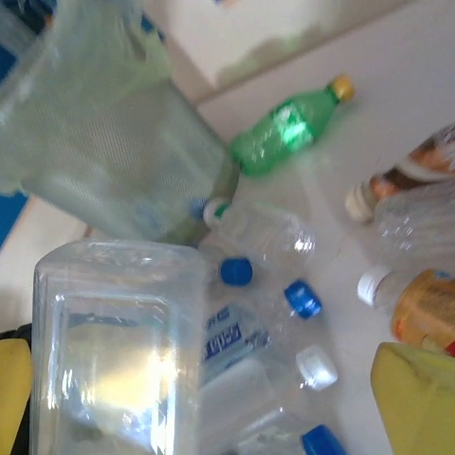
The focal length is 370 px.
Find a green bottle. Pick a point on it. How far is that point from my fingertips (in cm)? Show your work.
Where the fingertips would meet: at (202, 360), depth ≈ 9.4 cm
Green bottle: at (297, 122), depth ≈ 42.7 cm
Ahead = object depth - fingertip depth = 42.7 - 9.4 = 33.3 cm
Right of the fingertips ≈ 11.4 cm
Down from the fingertips ≈ -15.4 cm
Total distance = √(ahead² + right² + down²) = √(33.3² + 11.4² + (-15.4)²) = 38.4 cm
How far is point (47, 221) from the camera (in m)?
0.782
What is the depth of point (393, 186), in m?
0.310
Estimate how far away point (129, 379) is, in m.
0.111
